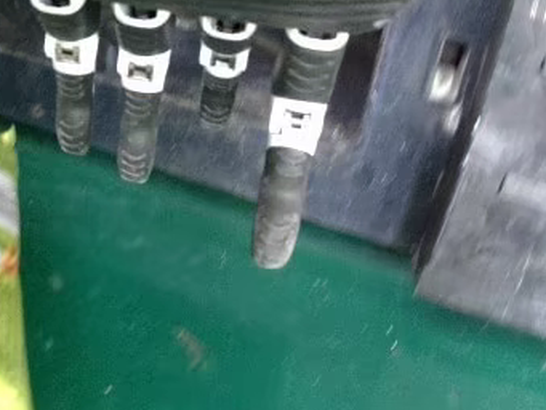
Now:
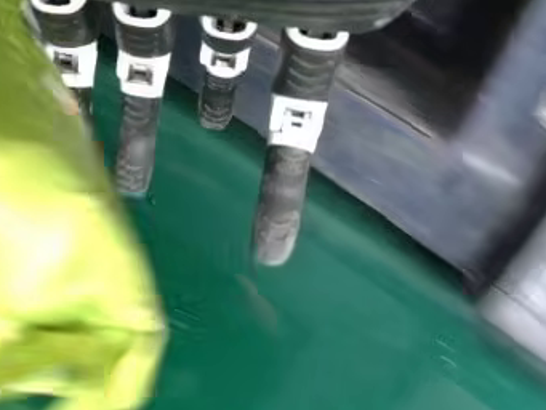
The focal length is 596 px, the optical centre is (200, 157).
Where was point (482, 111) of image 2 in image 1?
[374, 108]
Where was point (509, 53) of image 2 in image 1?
[382, 51]
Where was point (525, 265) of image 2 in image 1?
[449, 236]
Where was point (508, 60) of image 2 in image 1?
[382, 57]
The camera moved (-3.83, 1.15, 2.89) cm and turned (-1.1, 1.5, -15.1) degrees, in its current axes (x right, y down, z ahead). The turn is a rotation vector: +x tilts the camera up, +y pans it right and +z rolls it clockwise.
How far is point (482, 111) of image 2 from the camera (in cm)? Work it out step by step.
Match in image 1: (374, 108)
Lens distortion: too large to triangulate
Depth by eye ≈ 21.3 cm
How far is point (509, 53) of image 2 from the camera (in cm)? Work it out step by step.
Match in image 1: (382, 51)
Lens distortion: too large to triangulate
Depth by eye ≈ 20.2 cm
